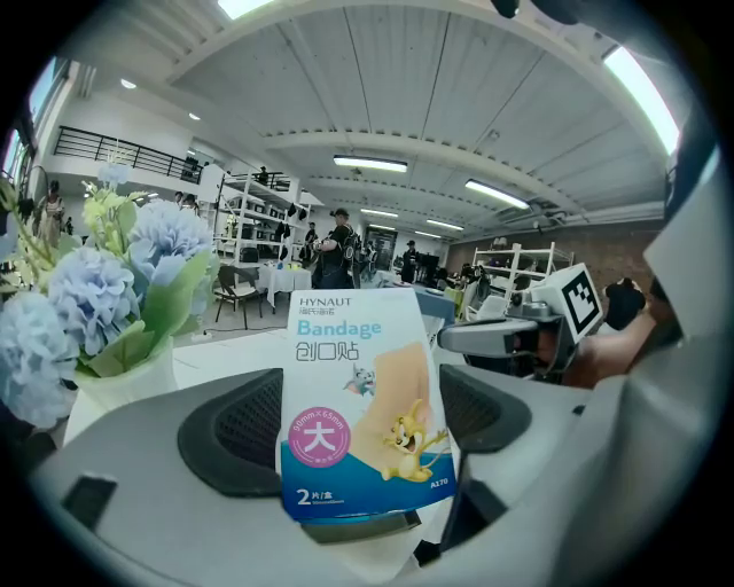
Seen from the camera, the spot at (438, 242) lies at a depth of 504 centimeters.
The range from the camera to the spot at (501, 167) is 189 centimeters.
Looking through the camera, the spot at (413, 219) is about 482 centimeters away.
The picture puts the spot at (514, 241) at a depth of 370 centimeters.
The picture puts the spot at (298, 185) at a depth of 376 centimeters.
The distance from the camera to the spot at (281, 201) is 292 centimeters.
